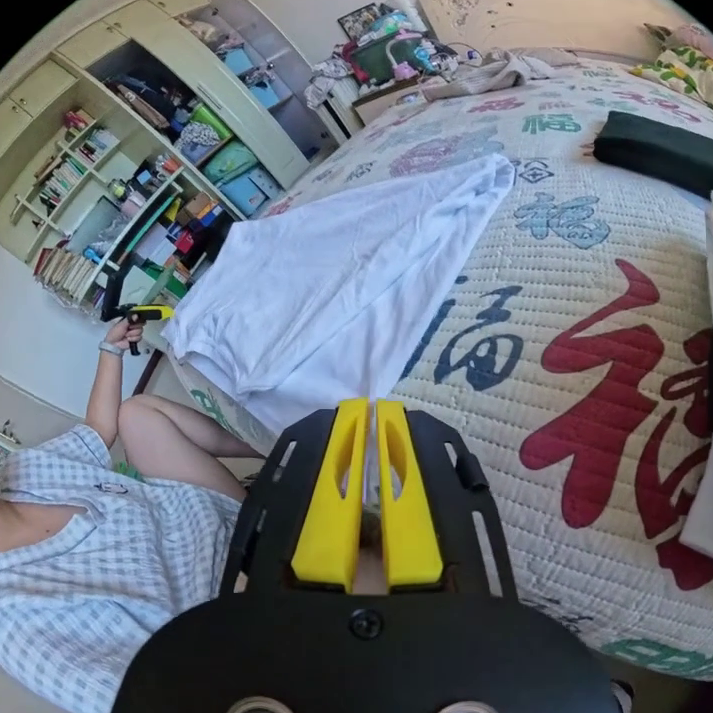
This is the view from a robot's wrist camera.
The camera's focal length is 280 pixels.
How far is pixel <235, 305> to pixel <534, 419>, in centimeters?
40 cm.
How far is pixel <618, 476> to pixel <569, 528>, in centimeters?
4 cm.
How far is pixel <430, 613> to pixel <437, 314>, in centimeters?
21 cm.
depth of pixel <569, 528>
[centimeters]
10 cm.
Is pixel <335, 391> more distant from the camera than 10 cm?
Yes.
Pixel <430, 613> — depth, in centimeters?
4 cm.
